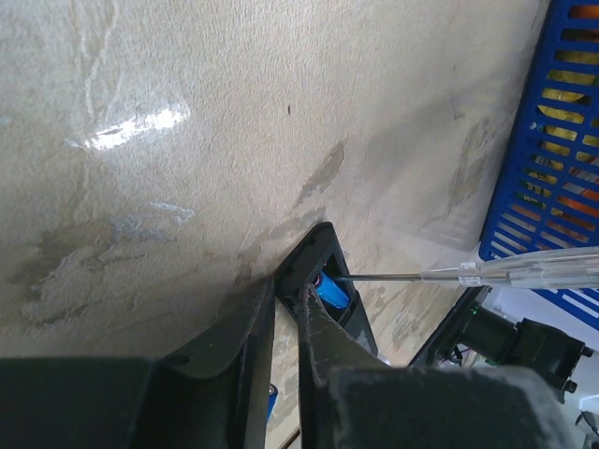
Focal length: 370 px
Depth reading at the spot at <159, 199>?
About 3.9 inches

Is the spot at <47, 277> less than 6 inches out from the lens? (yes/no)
Yes

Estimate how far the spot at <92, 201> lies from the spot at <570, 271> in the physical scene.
About 5.4 inches

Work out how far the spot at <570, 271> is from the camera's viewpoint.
About 4.4 inches

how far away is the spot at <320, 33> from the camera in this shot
About 4.6 inches

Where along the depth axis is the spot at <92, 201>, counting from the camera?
About 3.4 inches

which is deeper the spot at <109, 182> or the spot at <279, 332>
The spot at <279, 332>

